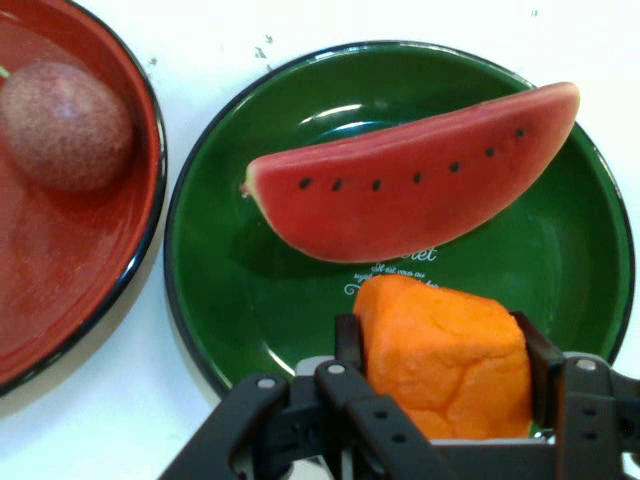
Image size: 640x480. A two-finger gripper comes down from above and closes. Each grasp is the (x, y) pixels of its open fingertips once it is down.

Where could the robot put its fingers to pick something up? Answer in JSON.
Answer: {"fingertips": [[415, 101], [525, 215]]}

